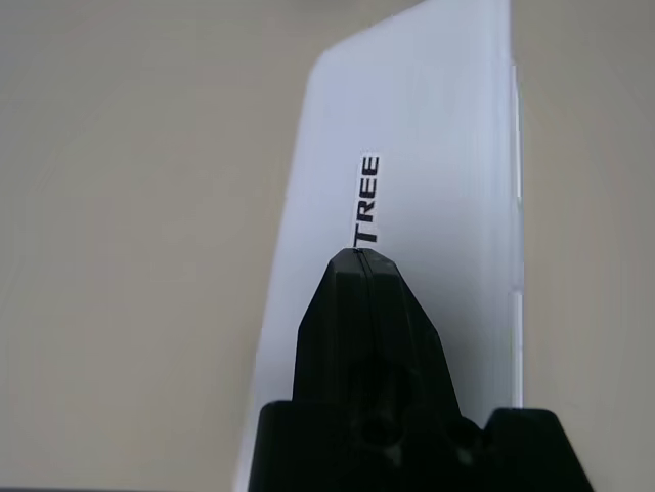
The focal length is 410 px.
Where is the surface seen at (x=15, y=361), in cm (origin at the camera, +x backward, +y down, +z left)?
(-22.6, 6.4, 17.6)

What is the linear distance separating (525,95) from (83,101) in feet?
0.989

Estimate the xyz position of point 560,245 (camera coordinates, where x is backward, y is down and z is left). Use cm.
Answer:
(-14.2, -0.1, -8.3)

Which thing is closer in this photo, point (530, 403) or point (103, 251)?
point (530, 403)

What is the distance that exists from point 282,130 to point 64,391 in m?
0.175

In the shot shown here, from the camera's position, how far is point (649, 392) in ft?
0.388

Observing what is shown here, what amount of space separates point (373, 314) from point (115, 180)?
0.753 feet

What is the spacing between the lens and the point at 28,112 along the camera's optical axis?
1.074 feet

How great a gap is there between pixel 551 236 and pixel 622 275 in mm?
25

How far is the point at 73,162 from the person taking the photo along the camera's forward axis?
0.277m

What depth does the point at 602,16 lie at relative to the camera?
168 mm

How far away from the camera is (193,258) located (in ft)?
0.670

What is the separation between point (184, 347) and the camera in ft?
0.610

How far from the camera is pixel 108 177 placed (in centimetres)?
25.6

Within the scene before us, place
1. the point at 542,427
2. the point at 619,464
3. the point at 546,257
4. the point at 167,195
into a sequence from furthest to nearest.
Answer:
1. the point at 167,195
2. the point at 546,257
3. the point at 619,464
4. the point at 542,427

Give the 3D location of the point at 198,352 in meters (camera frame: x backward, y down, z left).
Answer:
(-0.182, 0.047, 0.058)

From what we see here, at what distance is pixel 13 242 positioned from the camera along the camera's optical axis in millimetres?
269

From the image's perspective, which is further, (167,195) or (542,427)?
(167,195)

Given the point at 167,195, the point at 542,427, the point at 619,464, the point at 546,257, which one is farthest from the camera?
the point at 167,195

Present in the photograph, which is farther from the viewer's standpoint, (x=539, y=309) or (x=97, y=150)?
(x=97, y=150)

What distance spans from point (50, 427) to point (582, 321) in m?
0.241

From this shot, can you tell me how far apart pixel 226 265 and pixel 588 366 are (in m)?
0.150

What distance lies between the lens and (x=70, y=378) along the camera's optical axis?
20.7cm
